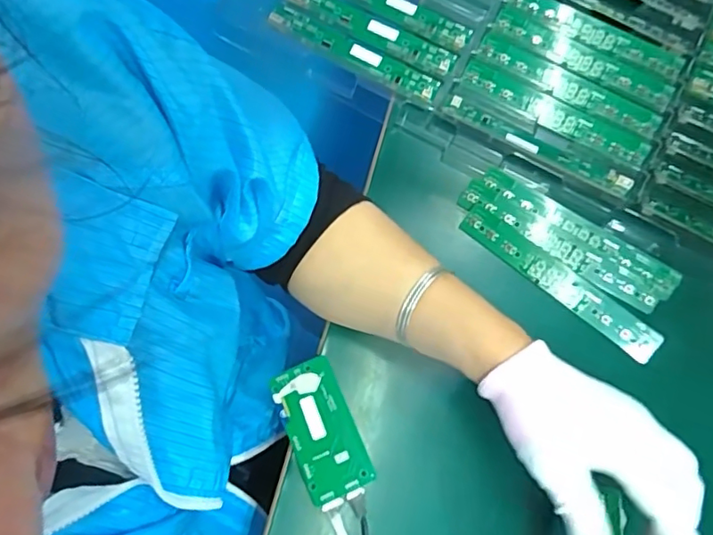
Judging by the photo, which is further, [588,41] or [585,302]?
[588,41]

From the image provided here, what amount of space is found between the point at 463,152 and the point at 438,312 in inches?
6.83

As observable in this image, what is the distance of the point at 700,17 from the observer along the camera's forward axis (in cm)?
56.8

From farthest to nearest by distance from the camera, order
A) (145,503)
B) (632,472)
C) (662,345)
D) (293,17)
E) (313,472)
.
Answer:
(293,17)
(662,345)
(313,472)
(632,472)
(145,503)

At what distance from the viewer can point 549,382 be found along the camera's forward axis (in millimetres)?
364

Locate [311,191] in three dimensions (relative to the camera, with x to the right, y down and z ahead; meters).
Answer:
(-0.033, -0.055, 0.396)

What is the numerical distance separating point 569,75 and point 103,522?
0.517m

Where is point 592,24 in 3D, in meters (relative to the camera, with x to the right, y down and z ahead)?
(0.234, -0.242, 0.554)

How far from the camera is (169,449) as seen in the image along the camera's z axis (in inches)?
11.63

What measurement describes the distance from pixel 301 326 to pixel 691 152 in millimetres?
421

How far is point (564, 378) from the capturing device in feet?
1.199

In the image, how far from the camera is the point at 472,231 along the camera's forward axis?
18.89 inches

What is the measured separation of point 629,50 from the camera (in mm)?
547

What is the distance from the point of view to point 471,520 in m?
0.424

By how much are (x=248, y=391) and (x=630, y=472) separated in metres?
0.302

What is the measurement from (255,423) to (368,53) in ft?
1.153

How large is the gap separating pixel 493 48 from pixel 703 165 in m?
0.215

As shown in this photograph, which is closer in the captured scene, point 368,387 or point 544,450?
point 544,450

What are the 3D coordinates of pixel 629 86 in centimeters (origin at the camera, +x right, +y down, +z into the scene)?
(25.7, -17.1, 53.2)

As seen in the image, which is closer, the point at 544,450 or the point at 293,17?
the point at 544,450

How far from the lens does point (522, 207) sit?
48.1cm

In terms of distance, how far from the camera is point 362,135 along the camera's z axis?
508 millimetres

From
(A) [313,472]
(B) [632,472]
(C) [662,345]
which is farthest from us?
(C) [662,345]
